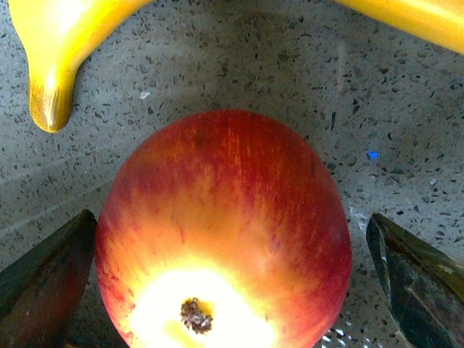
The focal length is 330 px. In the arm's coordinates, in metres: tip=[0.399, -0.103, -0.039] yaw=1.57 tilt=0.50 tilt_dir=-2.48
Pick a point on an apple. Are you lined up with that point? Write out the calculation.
Apple: at (223, 241)
Going straight down, the gripper lands at: (226, 222)
Gap right in the image ≈ 0.007 m
Gap up in the image ≈ 0.008 m, after correcting for the viewing angle (in raw pixels, the point is below the landing spot)
Image right, in the arm's axes = (cos(yaw), sin(yaw)) = (cos(1.57), sin(1.57)) = (0.001, 1.000)
Image up, in the arm's axes = (-sin(yaw), cos(yaw)) = (-1.000, 0.001)
Move = gap right × image right + gap up × image up = 0.007 × (0.001, 1.000) + 0.008 × (-1.000, 0.001) = (-0.008, 0.007) m
Goal = tip + move = (0.399, -0.103) + (-0.008, 0.007) = (0.391, -0.096) m
Length of the move = √((-0.008)² + 0.007²) = 0.011 m
Lined up (within 0.02 m)? 0.011 < 0.02, so yes
